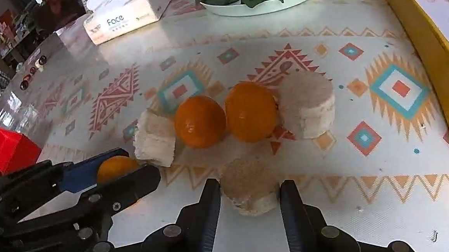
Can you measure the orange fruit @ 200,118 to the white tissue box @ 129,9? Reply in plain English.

Best guess: 10.9 in.

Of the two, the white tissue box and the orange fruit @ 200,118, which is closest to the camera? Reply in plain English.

The orange fruit is the nearer one.

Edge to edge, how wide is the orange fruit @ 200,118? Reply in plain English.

Something like 1.3 in.

